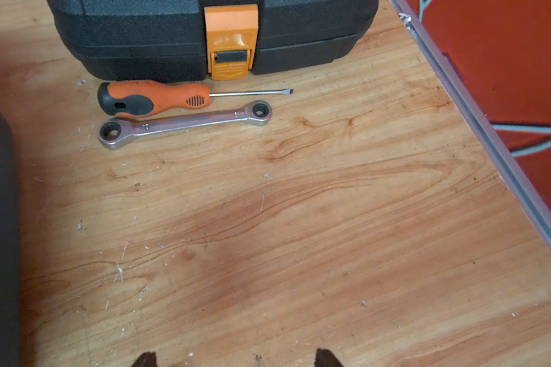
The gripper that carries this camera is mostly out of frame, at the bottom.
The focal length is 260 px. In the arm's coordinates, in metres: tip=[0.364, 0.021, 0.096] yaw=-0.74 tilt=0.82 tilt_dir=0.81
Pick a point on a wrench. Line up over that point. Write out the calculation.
Wrench: at (118, 131)
Going straight down, the gripper lands at: (236, 346)
Gap right in the image ≈ -0.095 m
Gap up in the image ≈ 0.144 m
Image right, in the arm's axes = (cos(yaw), sin(yaw)) = (cos(-0.74), sin(-0.74)) = (0.738, -0.674)
Image up, in the arm's axes = (-sin(yaw), cos(yaw)) = (0.674, 0.738)
Move = gap right × image right + gap up × image up = -0.095 × (0.738, -0.674) + 0.144 × (0.674, 0.738) = (0.027, 0.170) m
New position = tip + move = (0.364, 0.021) + (0.027, 0.170) = (0.391, 0.191) m
Length of the move = √(0.027² + 0.170²) = 0.172 m
Lined up before the move (within 0.02 m)? 0.172 ≥ 0.02, so no
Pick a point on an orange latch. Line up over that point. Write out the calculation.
Orange latch: at (230, 20)
Going straight down, the gripper lands at: (236, 346)
Gap right in the image ≈ -0.007 m
Gap up in the image ≈ 0.194 m
Image right, in the arm's axes = (cos(yaw), sin(yaw)) = (cos(-0.74), sin(-0.74)) = (0.738, -0.674)
Image up, in the arm's axes = (-sin(yaw), cos(yaw)) = (0.674, 0.738)
Move = gap right × image right + gap up × image up = -0.007 × (0.738, -0.674) + 0.194 × (0.674, 0.738) = (0.126, 0.148) m
New position = tip + move = (0.364, 0.021) + (0.126, 0.148) = (0.490, 0.169) m
Length of the move = √(0.126² + 0.148²) = 0.194 m
Lined up before the move (within 0.02 m)? 0.194 ≥ 0.02, so no
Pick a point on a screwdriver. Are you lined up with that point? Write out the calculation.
Screwdriver: at (131, 99)
Going straight down, the gripper lands at: (236, 346)
Gap right in the image ≈ -0.081 m
Gap up in the image ≈ 0.159 m
Image right, in the arm's axes = (cos(yaw), sin(yaw)) = (cos(-0.74), sin(-0.74)) = (0.738, -0.674)
Image up, in the arm's axes = (-sin(yaw), cos(yaw)) = (0.674, 0.738)
Move = gap right × image right + gap up × image up = -0.081 × (0.738, -0.674) + 0.159 × (0.674, 0.738) = (0.047, 0.172) m
New position = tip + move = (0.364, 0.021) + (0.047, 0.172) = (0.411, 0.193) m
Length of the move = √(0.047² + 0.172²) = 0.178 m
Lined up (within 0.02 m)? 0.178 ≥ 0.02, so no
